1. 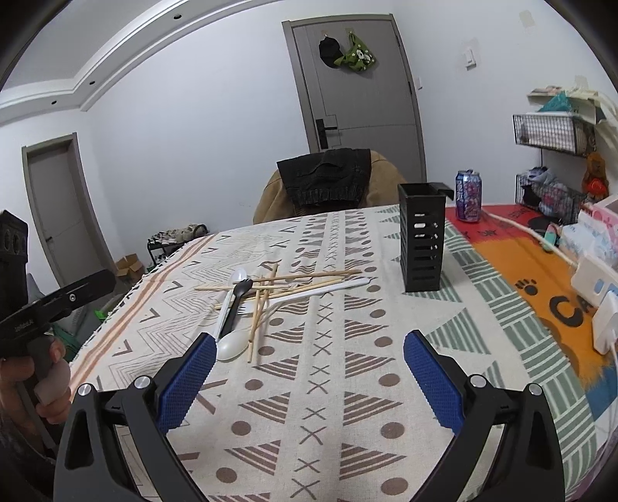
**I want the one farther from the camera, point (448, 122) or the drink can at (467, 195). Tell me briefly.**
Point (448, 122).

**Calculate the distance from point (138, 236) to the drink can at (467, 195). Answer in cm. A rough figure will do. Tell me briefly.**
Best guess: 274cm.

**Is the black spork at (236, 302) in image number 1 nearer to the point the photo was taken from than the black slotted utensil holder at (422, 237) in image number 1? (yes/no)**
No

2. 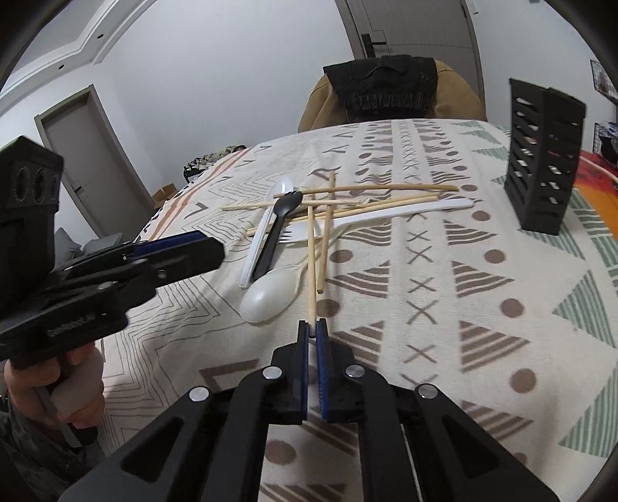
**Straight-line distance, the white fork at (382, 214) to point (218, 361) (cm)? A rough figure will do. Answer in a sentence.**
My estimate is 17cm.

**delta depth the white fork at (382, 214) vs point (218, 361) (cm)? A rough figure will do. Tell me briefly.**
Roughly 5cm.

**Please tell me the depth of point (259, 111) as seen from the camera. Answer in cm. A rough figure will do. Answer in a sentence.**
The depth is 152cm.

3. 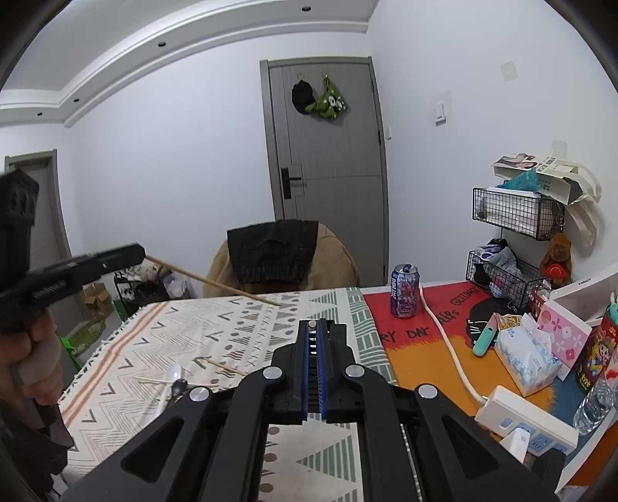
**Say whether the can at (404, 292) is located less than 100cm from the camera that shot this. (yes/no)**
Yes

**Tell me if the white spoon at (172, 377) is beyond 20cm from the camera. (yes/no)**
Yes

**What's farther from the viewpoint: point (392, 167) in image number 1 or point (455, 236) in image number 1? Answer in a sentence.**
Point (392, 167) in image number 1 is farther.

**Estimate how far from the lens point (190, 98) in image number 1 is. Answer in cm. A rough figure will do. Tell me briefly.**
Around 142cm.

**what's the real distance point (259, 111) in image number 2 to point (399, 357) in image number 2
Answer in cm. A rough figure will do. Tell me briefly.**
About 192cm apart.

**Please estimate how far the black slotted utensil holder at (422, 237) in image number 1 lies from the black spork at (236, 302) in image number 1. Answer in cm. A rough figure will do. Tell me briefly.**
roughly 25cm

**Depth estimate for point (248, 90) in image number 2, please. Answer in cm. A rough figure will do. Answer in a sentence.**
I'd say 139cm.

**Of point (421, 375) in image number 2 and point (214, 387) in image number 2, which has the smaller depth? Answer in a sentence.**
Point (421, 375) in image number 2 is closer to the camera.

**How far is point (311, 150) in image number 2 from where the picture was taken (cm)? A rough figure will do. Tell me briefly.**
About 36cm from the camera.

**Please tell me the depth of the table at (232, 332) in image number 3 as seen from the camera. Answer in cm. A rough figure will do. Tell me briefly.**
About 50cm.

